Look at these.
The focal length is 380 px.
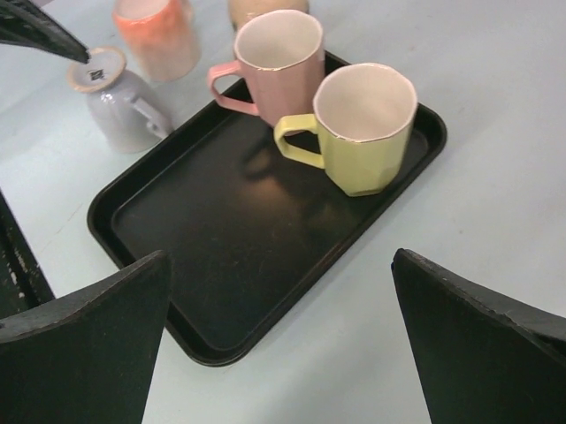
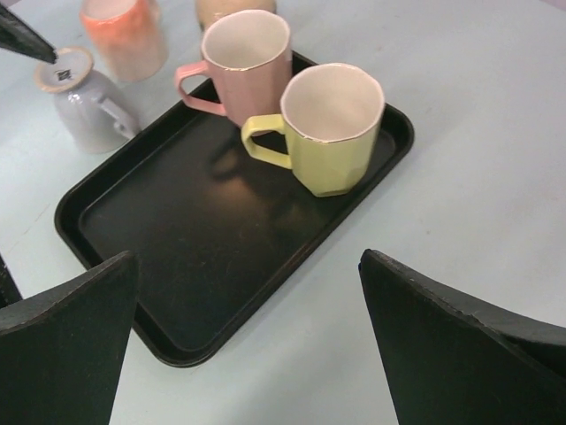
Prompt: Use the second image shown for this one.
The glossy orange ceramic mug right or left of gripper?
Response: Left.

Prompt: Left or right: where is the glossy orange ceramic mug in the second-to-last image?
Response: Left.

